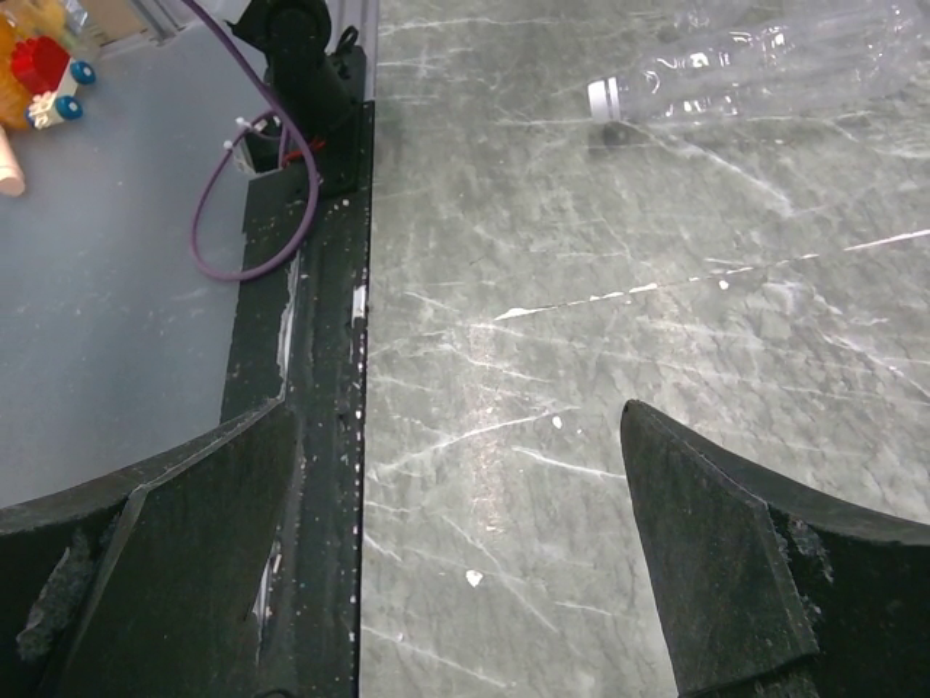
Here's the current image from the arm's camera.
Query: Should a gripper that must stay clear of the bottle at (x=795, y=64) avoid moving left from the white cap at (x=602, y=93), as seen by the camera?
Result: no
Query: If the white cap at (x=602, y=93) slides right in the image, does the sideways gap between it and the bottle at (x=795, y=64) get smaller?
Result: yes
